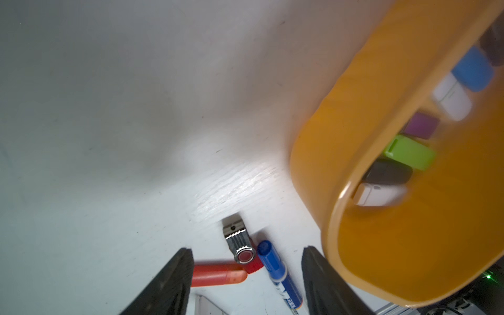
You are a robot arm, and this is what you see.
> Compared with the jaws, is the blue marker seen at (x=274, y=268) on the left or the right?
right
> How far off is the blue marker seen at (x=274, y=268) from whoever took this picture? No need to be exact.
15 cm
